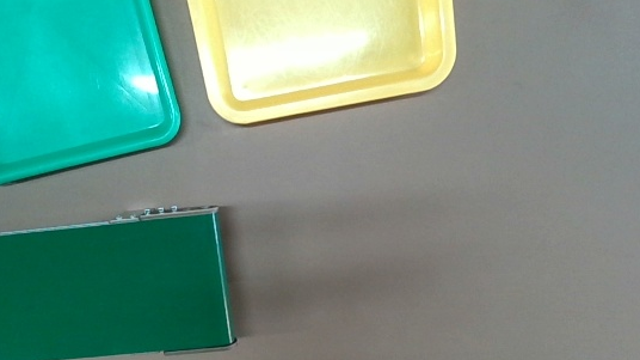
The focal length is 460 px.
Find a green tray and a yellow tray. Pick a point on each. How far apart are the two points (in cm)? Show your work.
Green tray: pixel (42, 68), depth: about 51.1 cm
Yellow tray: pixel (315, 32), depth: about 49.9 cm
Gap in the image plane: about 30.6 cm
Depth gap = 51.1 - 49.9 = 1.2 cm
Straight-line distance = sqrt(gap in the image plane^2 + depth gap^2) = sqrt(30.6^2 + 1.2^2) = 30.6 cm
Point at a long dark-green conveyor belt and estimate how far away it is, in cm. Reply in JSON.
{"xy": [54, 301], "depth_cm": 50.6}
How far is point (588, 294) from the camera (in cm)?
57.6
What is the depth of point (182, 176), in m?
0.54
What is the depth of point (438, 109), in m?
0.52
